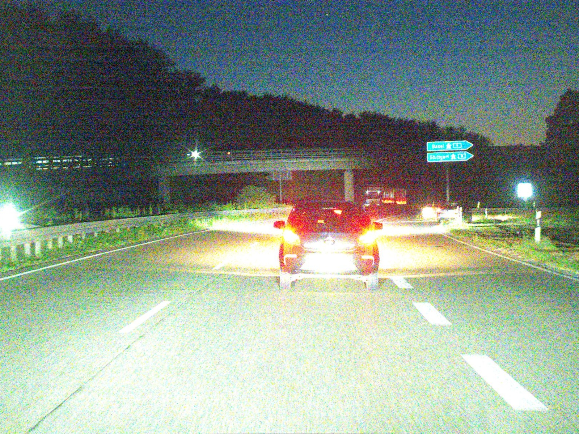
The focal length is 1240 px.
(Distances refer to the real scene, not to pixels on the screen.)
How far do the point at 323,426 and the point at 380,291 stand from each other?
10939mm

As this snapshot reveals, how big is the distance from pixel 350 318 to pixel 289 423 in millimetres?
7451

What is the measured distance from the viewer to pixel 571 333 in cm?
1423

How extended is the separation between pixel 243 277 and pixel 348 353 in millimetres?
11303

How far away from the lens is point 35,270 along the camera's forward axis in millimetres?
24684

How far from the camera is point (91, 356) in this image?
38.6 feet

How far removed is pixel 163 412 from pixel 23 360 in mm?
3110

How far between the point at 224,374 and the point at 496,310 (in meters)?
7.28

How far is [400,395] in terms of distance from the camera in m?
9.79

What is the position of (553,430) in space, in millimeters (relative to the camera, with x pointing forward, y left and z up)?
(8344, -1778, -1427)

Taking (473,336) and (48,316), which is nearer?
(473,336)

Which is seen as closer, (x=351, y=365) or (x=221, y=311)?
(x=351, y=365)

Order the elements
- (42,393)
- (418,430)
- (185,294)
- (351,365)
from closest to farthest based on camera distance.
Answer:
1. (418,430)
2. (42,393)
3. (351,365)
4. (185,294)

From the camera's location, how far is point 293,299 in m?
18.7

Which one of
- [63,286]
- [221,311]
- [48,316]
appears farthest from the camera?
[63,286]

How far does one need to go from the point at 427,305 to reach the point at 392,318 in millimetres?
1962

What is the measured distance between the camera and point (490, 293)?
20130 millimetres

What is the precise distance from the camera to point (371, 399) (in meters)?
9.43

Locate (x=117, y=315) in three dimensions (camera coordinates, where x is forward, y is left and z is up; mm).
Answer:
(15881, 2206, -1249)

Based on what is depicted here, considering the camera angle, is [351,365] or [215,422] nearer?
[215,422]

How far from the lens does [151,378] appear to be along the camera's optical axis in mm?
10437

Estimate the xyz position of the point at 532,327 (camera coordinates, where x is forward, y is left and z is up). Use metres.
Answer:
(14.87, -2.92, -1.32)

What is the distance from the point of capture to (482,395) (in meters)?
9.75
